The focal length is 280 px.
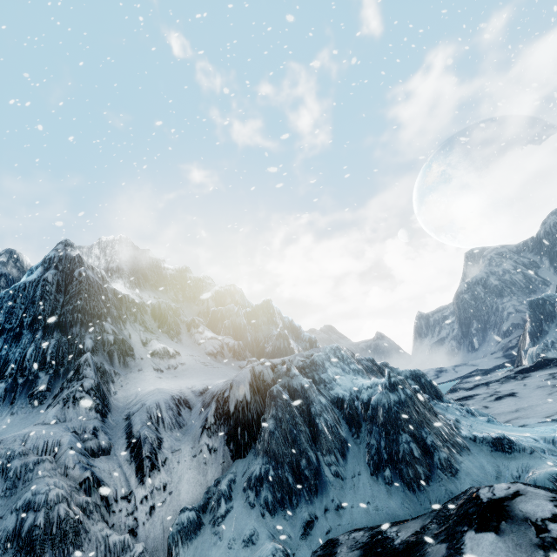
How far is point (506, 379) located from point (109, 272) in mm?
40348

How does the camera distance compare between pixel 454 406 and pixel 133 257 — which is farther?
pixel 133 257

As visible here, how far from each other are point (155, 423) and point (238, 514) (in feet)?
15.2

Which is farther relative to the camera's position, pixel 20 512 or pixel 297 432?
pixel 297 432

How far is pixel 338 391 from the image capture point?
1062 centimetres

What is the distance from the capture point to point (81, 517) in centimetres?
642

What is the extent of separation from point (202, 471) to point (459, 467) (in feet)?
24.2

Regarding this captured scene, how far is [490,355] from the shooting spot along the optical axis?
178 feet

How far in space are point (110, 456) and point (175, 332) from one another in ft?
55.2

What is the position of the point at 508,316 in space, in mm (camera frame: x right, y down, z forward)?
(51970, 8547, 62875)

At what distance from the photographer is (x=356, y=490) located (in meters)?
7.40

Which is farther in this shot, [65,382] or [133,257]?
[133,257]

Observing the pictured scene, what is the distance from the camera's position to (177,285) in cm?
3662

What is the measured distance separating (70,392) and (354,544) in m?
10.6

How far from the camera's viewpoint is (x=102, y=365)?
47.1 ft

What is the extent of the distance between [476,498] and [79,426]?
11302 mm

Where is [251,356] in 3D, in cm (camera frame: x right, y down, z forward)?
(-253, 741, 2650)

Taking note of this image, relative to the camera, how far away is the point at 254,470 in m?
8.27

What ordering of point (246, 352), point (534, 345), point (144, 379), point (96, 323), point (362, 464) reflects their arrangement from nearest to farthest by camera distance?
point (362, 464) → point (144, 379) → point (96, 323) → point (246, 352) → point (534, 345)

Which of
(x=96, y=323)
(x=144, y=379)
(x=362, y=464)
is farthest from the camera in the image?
(x=96, y=323)

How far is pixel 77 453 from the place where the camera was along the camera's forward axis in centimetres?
793

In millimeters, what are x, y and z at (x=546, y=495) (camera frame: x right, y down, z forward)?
(4173, 3375, 4328)

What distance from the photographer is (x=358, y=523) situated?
6.57 meters
